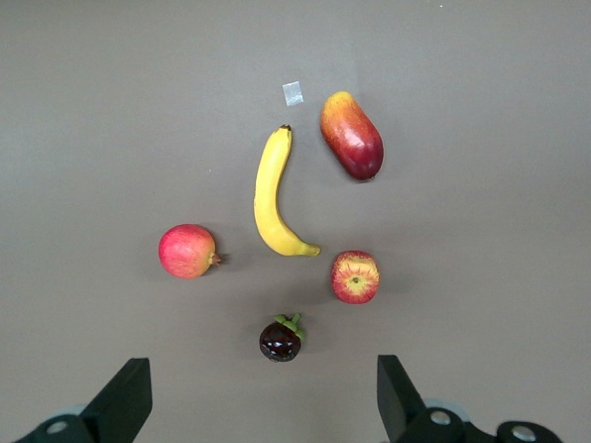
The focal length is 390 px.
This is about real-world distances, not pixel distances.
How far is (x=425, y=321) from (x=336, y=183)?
250mm

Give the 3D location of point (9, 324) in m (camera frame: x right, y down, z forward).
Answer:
(-0.466, 0.168, 0.615)

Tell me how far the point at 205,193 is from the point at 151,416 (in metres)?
0.388

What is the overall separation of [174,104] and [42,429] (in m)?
0.508

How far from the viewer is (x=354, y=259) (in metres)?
0.520

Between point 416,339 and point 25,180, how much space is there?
25.37 inches

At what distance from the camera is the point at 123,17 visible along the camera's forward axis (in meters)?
0.528

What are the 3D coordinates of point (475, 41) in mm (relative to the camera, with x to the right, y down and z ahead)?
(243, -243, 516)

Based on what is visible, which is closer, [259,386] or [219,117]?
[219,117]

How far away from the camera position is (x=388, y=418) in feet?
0.433

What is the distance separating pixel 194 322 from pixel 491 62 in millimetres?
571

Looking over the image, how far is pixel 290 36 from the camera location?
1.720 feet

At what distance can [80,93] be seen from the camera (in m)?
0.548

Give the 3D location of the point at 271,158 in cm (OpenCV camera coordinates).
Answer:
(-3.3, -8.6, 52.2)

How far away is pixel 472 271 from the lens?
0.568m

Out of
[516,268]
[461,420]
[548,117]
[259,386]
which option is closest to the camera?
[461,420]

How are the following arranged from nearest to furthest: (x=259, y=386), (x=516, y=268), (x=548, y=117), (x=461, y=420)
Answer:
(x=461, y=420) → (x=548, y=117) → (x=516, y=268) → (x=259, y=386)

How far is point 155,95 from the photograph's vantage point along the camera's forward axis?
54.5cm

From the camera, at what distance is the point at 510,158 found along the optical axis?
0.539m

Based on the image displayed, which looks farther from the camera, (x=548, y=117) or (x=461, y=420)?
(x=548, y=117)

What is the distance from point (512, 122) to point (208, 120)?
0.425 metres

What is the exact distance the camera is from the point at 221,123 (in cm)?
54.8
